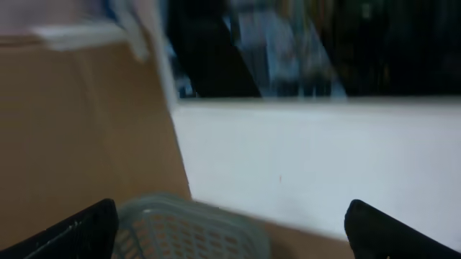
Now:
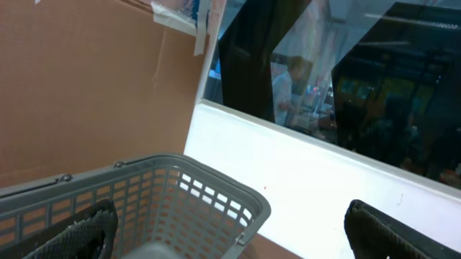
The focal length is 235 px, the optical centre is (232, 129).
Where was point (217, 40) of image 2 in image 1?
[163, 26]
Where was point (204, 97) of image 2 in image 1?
[180, 98]
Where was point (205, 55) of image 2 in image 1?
[154, 52]
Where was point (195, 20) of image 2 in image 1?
[115, 20]
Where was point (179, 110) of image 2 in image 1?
[152, 128]
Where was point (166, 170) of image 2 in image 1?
[144, 218]
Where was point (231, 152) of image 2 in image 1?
[230, 149]
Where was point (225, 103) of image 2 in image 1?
[202, 95]
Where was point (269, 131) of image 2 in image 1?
[260, 113]
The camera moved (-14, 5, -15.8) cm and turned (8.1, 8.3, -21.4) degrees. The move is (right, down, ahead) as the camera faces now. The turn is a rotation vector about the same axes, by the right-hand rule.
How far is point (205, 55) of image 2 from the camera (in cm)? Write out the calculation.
Match in image 1: (154, 52)
Lens distortion: small
Without the rotation = (154, 52) rotated by (-8.1, -8.3, 21.4) degrees = (148, 55)
Disparity in x = 148 - 205 = -57 px
Pixels from centre = 148 - 232 = -84 px
Depth = (focal length × move right - pixels from centre × move ahead) / disparity = (235 × (-14) - (-84) × (-15.8)) / (-57) = (-3290 - 1327.2) / (-57) = -4617.2 / (-57) = 81.0 cm
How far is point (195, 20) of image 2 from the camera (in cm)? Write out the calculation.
Match in image 1: (115, 20)
Lens distortion: small
Without the rotation = (115, 20) rotated by (-8.1, -8.3, 21.4) degrees = (123, 11)
Disparity in x = 123 - 195 = -72 px
Pixels from centre = 123 - 232 = -109 px
Depth = (focal length × move right - pixels from centre × move ahead) / disparity = (235 × (-14) - (-109) × (-15.8)) / (-72) = (-3290 - 1722.2) / (-72) = -5012.2 / (-72) = 69.6 cm
